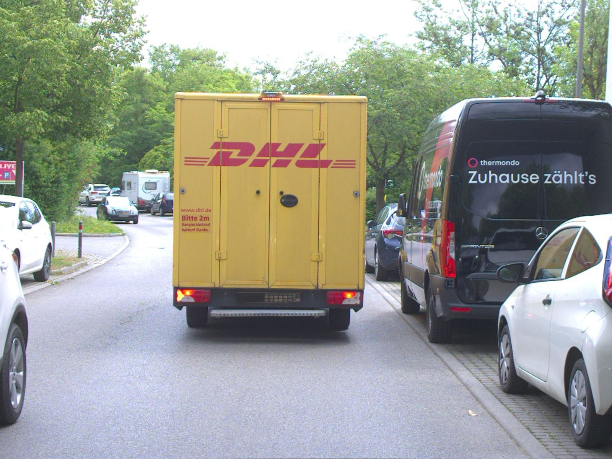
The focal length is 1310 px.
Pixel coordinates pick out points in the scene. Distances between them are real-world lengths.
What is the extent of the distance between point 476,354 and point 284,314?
2916mm

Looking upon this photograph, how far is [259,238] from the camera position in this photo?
45.4 feet

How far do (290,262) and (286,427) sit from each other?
493 cm

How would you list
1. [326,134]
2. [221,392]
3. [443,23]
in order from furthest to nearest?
1. [443,23]
2. [326,134]
3. [221,392]

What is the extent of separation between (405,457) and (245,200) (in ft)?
20.1

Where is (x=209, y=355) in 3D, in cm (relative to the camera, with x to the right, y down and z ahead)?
(-99, 129, 1349)

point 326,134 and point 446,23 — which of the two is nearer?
point 326,134

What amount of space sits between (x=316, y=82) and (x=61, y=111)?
1135cm

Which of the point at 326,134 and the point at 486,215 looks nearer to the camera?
the point at 486,215

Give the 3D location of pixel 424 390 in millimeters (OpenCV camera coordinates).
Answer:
(996, 1348, 11066)

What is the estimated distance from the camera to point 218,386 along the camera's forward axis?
35.8 ft

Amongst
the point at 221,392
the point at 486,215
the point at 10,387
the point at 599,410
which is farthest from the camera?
the point at 486,215

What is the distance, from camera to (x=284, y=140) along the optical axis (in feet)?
45.3

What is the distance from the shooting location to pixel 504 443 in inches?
337

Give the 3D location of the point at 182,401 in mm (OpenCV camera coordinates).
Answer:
(-950, 1316, 10125)

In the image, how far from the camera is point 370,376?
1173 cm

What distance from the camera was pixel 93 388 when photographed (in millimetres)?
10858

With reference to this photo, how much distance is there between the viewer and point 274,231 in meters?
13.8

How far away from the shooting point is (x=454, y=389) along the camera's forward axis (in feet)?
36.1

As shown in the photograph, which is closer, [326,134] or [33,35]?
[326,134]

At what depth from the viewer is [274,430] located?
29.6 feet

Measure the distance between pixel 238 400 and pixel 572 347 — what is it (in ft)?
9.56

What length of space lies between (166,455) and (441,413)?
2574mm
